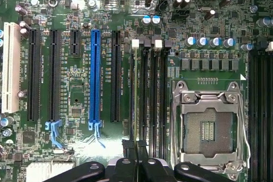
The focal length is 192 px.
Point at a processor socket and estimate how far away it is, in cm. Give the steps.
Location: (208, 126)
Edges: (171, 129), (245, 131)
Span in the image = √((245 − 171)² + (131 − 129)²) = 74 px
Real span ≈ 7.5 cm
Distance = focal length × real span / span in the image = 192 × 7.5 / 74 = 19.5 cm
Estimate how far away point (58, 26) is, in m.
0.20
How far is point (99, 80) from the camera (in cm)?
19.3
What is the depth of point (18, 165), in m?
0.19
